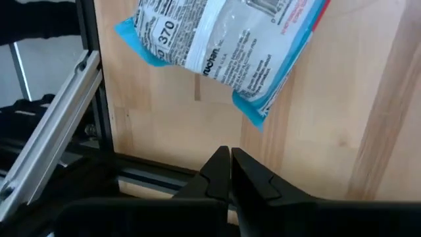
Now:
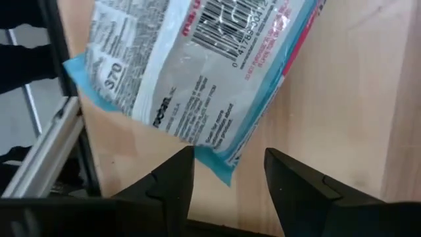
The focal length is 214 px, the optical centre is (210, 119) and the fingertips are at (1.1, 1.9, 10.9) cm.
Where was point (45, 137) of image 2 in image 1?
[68, 86]
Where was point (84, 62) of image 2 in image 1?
[135, 23]
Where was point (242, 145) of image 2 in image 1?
[274, 94]
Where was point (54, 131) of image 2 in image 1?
[76, 81]
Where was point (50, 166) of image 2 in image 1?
[72, 112]
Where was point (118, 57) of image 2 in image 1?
[170, 16]
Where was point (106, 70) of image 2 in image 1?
[159, 28]
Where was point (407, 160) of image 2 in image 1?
[382, 126]
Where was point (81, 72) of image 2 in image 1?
[131, 32]
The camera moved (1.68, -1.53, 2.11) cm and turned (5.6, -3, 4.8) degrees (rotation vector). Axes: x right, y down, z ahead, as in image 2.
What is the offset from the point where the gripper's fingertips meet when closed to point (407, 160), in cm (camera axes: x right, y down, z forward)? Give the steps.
In image 1: (382, 126)
Lens distortion: small
Corrected for the turn = (382, 126) rotated by (-5.6, 3, -4.8) degrees = (403, 132)
Disparity in y = 132 - 160 = -28 px
Pixels from centre = 132 - 119 = 13 px
Depth = (focal length * move down - pixels from centre * move ahead) / disparity = (214 * (-1.53) - 13 * 2.11) / (-28) = (-327.42 - 27.43) / (-28) = -354.85 / (-28) = 12.7 cm
Right of the camera = (x - centre x) * depth / focal length = (407 - 210) * 12.7 / 214 = 11.7 cm
Down from the camera = (y - centre y) * depth / focal length = (160 - 119) * 12.7 / 214 = 2.4 cm
From the fingertips = (right, down, depth) - fingertips = (11.7, 2.4, 12.7) - (1.1, 1.9, 10.9) = (10.6, 0.5, 1.8) cm
Between the fingers? no
